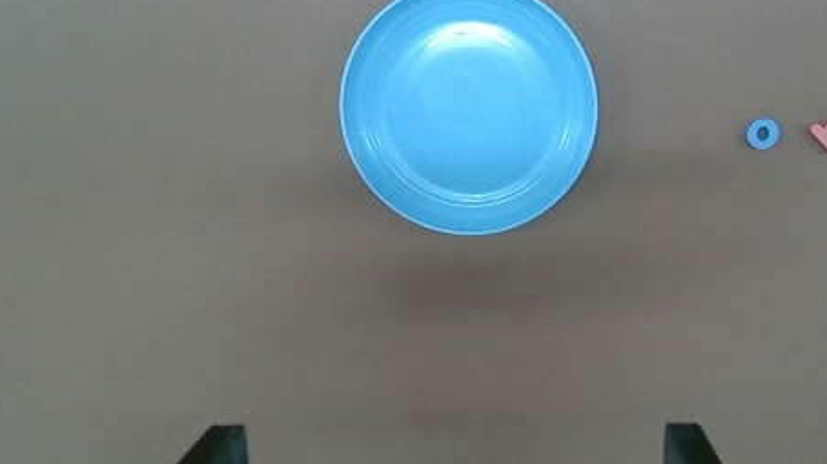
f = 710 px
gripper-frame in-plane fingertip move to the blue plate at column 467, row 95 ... left: 1.8 cm and up: 8.7 cm
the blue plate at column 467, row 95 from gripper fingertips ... 41.1 cm
